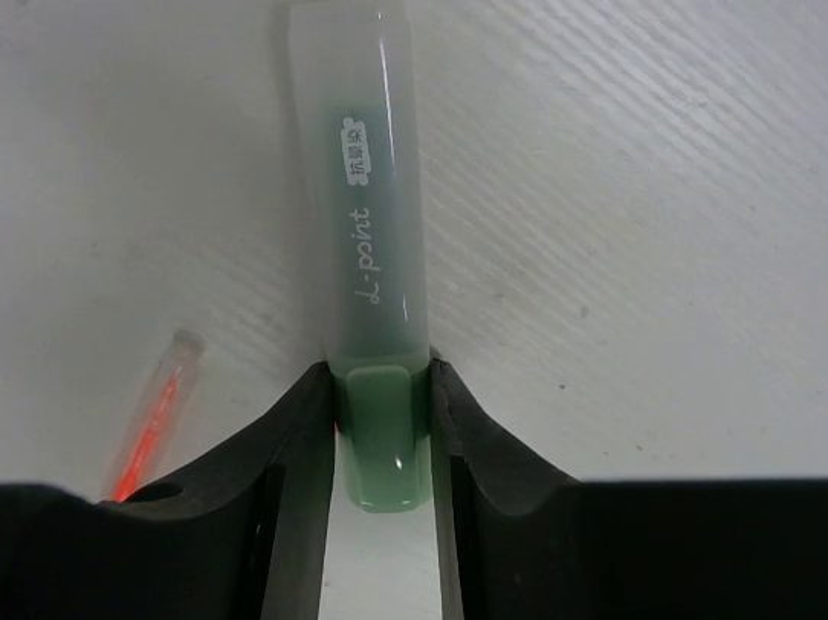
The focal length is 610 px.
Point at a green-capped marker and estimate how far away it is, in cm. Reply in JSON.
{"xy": [350, 45], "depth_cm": 11.6}
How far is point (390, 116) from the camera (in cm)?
11.8
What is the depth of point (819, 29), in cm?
12.6
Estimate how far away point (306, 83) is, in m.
0.120
